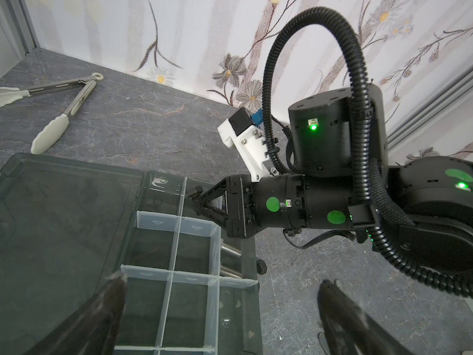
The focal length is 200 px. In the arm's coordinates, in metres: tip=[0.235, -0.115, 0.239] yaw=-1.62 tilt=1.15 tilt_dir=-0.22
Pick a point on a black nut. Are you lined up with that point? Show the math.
Black nut: at (261, 265)
Spot straight below the gripper: (162, 320)
Error right in the picture ≈ 0.160 m
Error up in the picture ≈ 0.077 m
Picture right, in the arm's axes = (cos(yaw), sin(yaw)) = (cos(-1.62), sin(-1.62)) = (-0.049, -0.999)
Picture up, in the arm's axes = (-sin(yaw), cos(yaw)) = (0.999, -0.049)
Move = error right × picture right + error up × picture up = 0.160 × (-0.049, -0.999) + 0.077 × (0.999, -0.049) = (0.069, -0.164) m
Goal = tip + move = (0.235, -0.115) + (0.069, -0.164) = (0.304, -0.279) m
Distance to move = √(0.069² + (-0.164)²) = 0.178 m
Lined up (within 0.02 m)? 0.178 ≥ 0.02, so no
